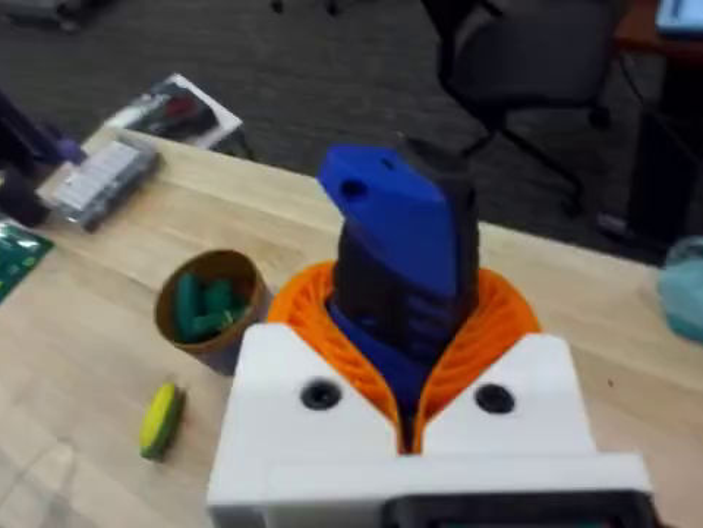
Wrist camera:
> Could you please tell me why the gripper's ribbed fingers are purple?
They're actually orange.
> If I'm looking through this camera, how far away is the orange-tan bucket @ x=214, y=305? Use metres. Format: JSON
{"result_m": 0.72}
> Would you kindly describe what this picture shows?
A white gripper with orange fingers holds a blue and black object above a table with a cup of green items and a small yellow and green object, with an office chair in the background.
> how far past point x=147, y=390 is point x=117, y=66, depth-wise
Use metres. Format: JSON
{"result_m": 2.63}
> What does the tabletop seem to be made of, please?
It seems to be made of light-coloured wood.
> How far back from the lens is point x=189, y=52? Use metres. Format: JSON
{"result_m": 3.24}
